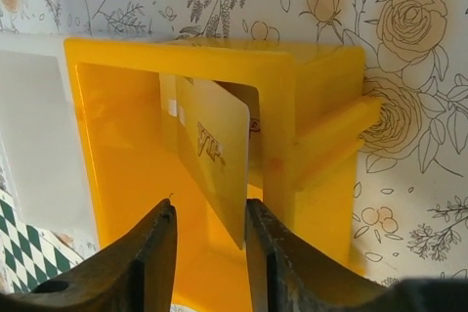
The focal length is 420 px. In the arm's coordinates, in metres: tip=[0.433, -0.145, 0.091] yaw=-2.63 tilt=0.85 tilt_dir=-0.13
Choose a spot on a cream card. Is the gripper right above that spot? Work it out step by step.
Cream card: pixel (216, 146)
Spot straight below the gripper: (228, 198)
Gap right in the picture ≈ -0.010 m
Gap up in the picture ≈ 0.016 m
Picture right, in the arm's axes = (cos(yaw), sin(yaw)) = (cos(-2.63), sin(-2.63)) = (-0.872, -0.490)
Picture up, in the arm's axes = (-sin(yaw), cos(yaw)) = (0.490, -0.872)
Move = gap right · picture right + gap up · picture up = -0.010 · (-0.872, -0.490) + 0.016 · (0.490, -0.872) = (0.017, -0.009) m
Goal = tip + move = (0.433, -0.145) + (0.017, -0.009) = (0.450, -0.154) m
Length of the move = √(0.017² + (-0.009)²) = 0.019 m
Lined up (within 0.02 m)? 0.019 < 0.02, so yes
